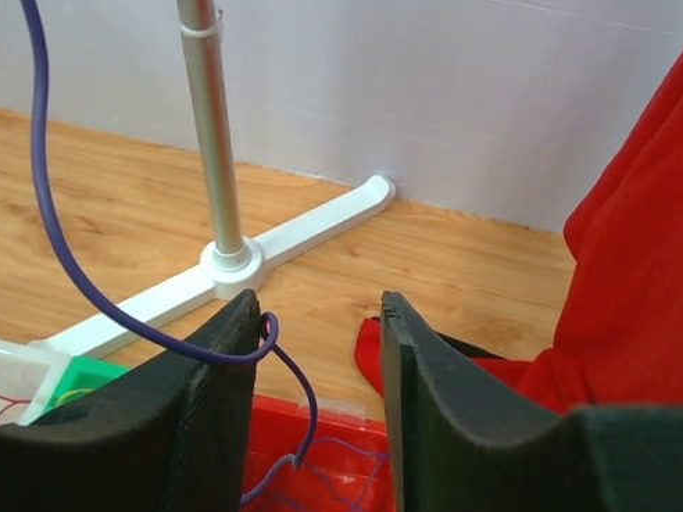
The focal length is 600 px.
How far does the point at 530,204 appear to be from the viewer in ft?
1.987

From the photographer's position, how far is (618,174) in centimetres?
40.7

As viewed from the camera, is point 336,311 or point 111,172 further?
point 111,172

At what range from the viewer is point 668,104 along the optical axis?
0.352m

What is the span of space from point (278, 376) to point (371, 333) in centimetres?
8.5

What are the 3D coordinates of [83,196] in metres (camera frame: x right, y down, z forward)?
(-0.266, -0.062, 0.613)

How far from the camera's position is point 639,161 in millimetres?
365

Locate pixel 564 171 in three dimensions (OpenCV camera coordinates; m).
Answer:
(0.213, -0.081, 0.566)

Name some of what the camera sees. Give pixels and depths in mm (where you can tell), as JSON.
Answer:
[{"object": "purple strand", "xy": [34, 135]}, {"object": "stand pole", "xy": [204, 79], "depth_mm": 385}]

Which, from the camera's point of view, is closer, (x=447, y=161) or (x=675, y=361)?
(x=675, y=361)

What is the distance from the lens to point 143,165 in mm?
646

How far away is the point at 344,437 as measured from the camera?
0.405 meters

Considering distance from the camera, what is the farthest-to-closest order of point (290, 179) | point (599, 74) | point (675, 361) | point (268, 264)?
point (290, 179) > point (268, 264) > point (599, 74) > point (675, 361)

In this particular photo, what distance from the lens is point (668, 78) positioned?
35.8cm

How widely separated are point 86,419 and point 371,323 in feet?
1.415

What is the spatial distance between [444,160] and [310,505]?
34.0 centimetres

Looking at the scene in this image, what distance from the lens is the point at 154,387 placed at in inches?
3.42
